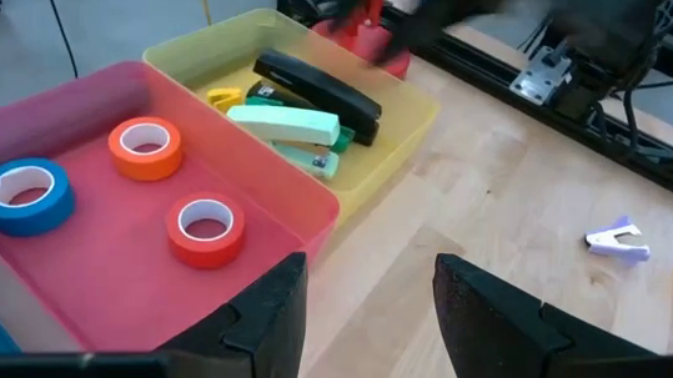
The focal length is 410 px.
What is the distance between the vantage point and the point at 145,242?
33.0 cm

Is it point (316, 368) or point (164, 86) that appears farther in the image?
point (164, 86)

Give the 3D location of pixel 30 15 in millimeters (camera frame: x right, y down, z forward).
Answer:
(-1675, -950, 2177)

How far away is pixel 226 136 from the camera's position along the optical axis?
35.4cm

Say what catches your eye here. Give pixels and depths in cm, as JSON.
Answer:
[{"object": "red tape roll", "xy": [206, 232], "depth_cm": 34.3}, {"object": "black stapler", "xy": [315, 87], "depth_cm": 43.2}, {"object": "mint-green stapler", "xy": [282, 125], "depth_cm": 38.1}]

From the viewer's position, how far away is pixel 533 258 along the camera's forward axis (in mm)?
397

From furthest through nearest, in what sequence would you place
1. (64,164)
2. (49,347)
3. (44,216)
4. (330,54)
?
1. (330,54)
2. (64,164)
3. (44,216)
4. (49,347)

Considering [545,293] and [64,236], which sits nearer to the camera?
[64,236]

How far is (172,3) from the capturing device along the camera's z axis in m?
2.51

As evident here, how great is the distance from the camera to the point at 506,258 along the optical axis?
1.285 ft

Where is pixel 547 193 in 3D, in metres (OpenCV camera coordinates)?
(0.243, 0.006, 0.466)

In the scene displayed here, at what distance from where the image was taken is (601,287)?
389 mm

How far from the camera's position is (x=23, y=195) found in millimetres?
326

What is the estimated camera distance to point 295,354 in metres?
0.09

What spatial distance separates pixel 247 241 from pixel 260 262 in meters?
0.02

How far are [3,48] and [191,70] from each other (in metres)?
2.18

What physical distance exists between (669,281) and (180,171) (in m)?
0.50
